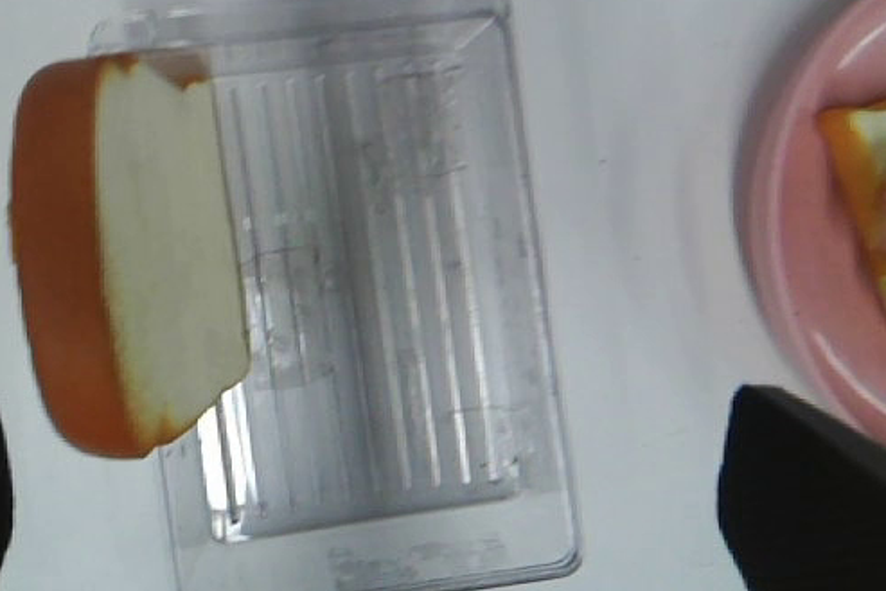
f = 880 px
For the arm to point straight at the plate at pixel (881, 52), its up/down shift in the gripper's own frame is 1.2 cm up.
